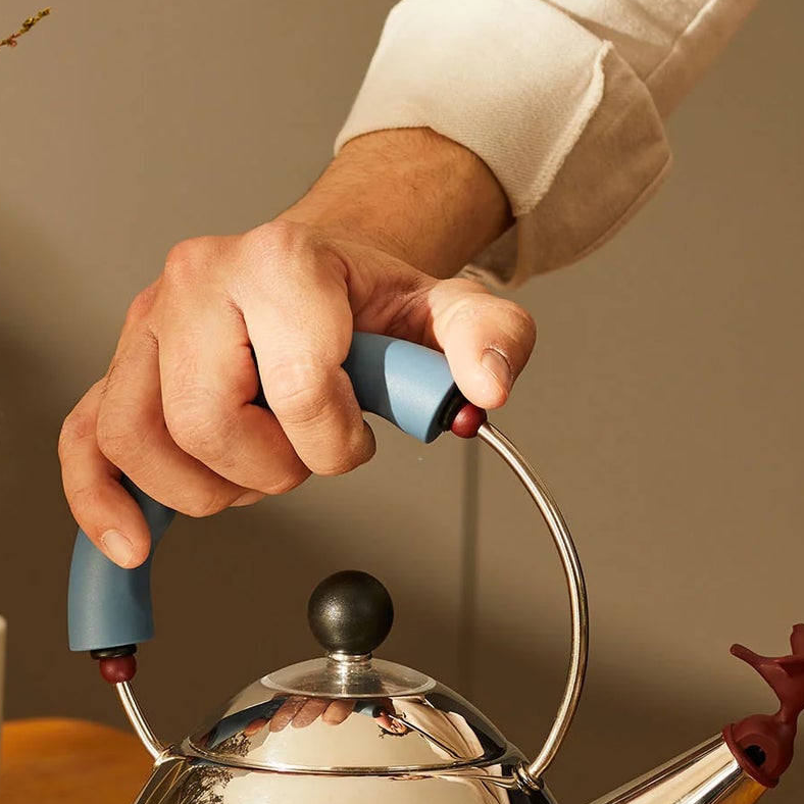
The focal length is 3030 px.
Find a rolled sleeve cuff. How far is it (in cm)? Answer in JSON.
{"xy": [521, 114], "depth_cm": 109.4}
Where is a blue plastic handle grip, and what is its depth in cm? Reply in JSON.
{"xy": [372, 384], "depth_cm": 87.7}
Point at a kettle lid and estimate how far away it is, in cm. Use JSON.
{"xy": [350, 703], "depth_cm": 85.4}
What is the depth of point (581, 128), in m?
1.111
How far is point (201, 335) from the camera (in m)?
0.901
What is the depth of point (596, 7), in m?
1.119
